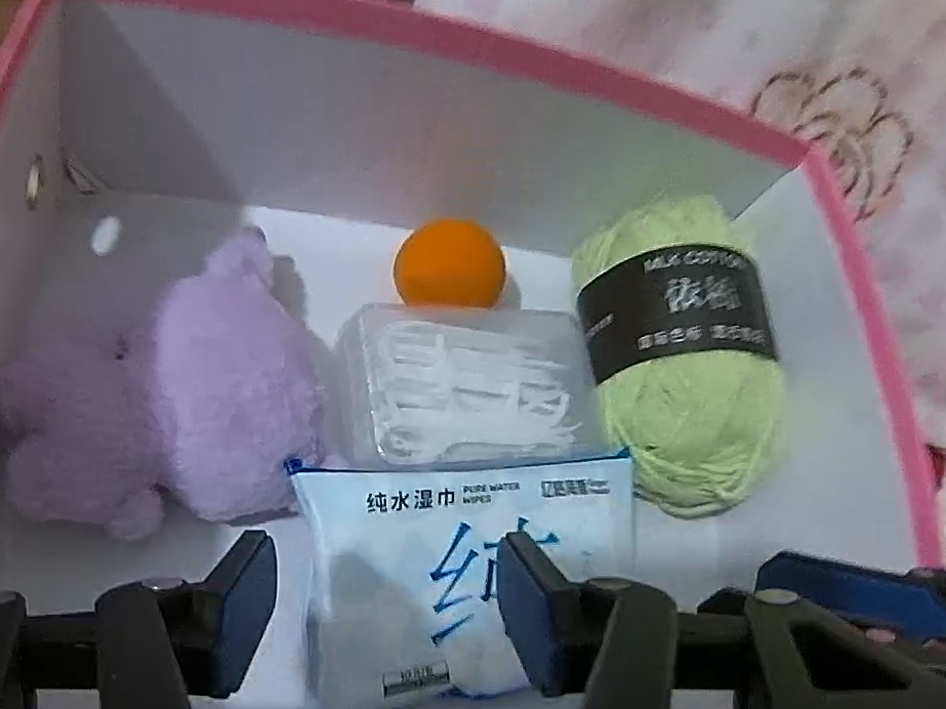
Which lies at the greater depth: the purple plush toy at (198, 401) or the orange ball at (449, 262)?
The orange ball
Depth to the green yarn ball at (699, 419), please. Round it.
0.24 m
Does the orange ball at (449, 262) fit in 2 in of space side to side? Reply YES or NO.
YES
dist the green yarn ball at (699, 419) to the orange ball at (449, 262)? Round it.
0.10 m
